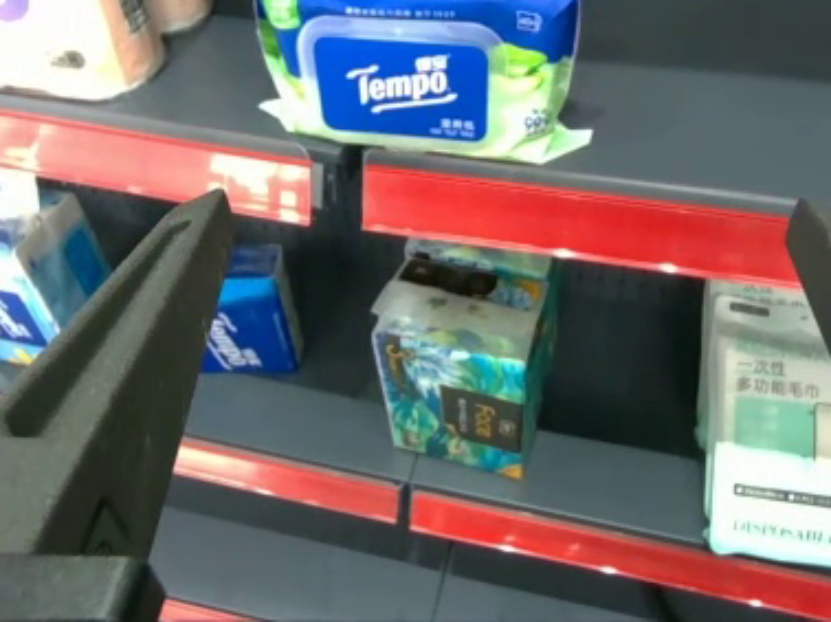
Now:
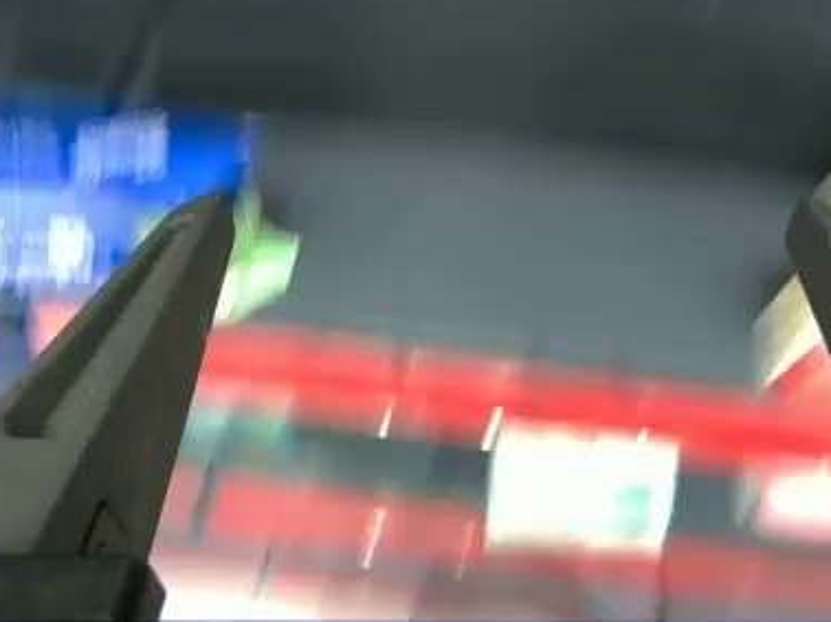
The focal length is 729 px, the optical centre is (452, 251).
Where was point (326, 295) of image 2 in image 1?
[619, 170]
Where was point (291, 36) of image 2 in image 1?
hidden
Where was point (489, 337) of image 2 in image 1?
[781, 200]
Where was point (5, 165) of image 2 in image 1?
[393, 5]
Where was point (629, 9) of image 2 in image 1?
out of view
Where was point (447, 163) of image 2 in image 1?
[707, 97]
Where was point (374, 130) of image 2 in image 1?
[637, 77]
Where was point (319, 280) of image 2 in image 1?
[611, 161]
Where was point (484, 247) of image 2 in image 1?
[758, 146]
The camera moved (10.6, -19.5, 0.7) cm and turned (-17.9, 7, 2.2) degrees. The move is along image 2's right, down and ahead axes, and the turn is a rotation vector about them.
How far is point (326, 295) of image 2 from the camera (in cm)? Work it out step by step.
Match in image 1: (619, 170)
Lens distortion: small
Corrected for the turn = (619, 170) rotated by (17.9, -7, -2.2) degrees = (529, -78)
Parallax in y = -78 - 295 = -373 px
Pixels from centre = -78 - 251 = -329 px
Depth = (focal length × move down - pixels from centre × move ahead) / parallax = (729 × (-19.5) - (-329) × 0.7) / (-373) = (-14215.5 - (-230.3)) / (-373) = -13985.2 / (-373) = 37.5 cm
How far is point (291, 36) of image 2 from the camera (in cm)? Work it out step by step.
Match in image 1: hidden, so can't triangulate
Depth by eye ≈ 46.4 cm
